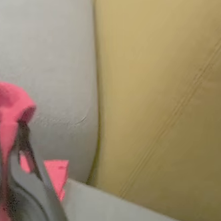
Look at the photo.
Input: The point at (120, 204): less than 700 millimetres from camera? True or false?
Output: True
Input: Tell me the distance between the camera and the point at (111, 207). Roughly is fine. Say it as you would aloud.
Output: Three hundred thirty millimetres
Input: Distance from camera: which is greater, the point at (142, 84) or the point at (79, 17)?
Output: The point at (79, 17)
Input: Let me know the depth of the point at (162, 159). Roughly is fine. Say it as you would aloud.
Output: Four hundred thirty-eight millimetres
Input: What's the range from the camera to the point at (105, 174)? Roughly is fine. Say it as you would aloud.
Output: Five hundred five millimetres
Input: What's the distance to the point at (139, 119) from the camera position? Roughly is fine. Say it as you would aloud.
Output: Four hundred sixty-two millimetres
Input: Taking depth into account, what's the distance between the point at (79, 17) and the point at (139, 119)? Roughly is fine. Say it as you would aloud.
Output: Four hundred ninety-seven millimetres
